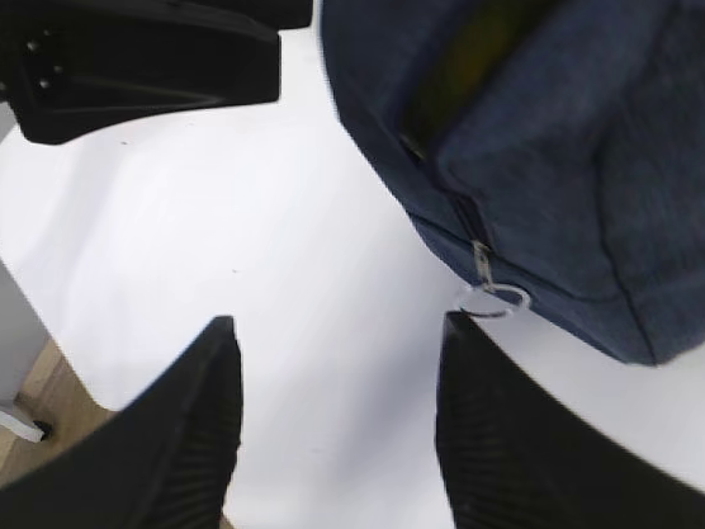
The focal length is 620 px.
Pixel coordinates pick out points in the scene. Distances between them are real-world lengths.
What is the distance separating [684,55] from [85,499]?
0.448ft

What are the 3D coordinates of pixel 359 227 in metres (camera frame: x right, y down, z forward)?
(0.004, -0.023, 0.386)

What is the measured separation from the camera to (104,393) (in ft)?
1.451

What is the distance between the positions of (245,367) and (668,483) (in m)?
0.333

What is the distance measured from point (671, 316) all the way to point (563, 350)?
0.266ft

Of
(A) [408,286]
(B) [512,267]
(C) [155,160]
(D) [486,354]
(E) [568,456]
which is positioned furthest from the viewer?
(C) [155,160]

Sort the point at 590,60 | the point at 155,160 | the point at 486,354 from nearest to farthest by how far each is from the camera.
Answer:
the point at 486,354 < the point at 590,60 < the point at 155,160

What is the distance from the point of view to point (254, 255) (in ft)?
1.394

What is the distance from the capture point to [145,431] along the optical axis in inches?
3.13

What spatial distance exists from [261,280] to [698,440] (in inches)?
10.13

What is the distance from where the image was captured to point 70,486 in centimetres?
6.8

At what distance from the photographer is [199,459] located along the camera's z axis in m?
0.092

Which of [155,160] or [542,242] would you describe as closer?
[542,242]

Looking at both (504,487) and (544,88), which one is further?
(544,88)

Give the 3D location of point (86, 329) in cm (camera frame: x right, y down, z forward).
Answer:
(-20.6, 5.0, 48.5)

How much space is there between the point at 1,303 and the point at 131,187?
128.2 centimetres

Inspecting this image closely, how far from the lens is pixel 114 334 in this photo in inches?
18.34

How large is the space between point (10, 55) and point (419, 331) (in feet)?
0.771

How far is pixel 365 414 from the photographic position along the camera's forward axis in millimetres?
329

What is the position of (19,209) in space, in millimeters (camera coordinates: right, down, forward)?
(-340, -56, 632)

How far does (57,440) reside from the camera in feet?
5.129

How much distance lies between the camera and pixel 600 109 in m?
0.138

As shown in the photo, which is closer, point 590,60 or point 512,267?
point 590,60
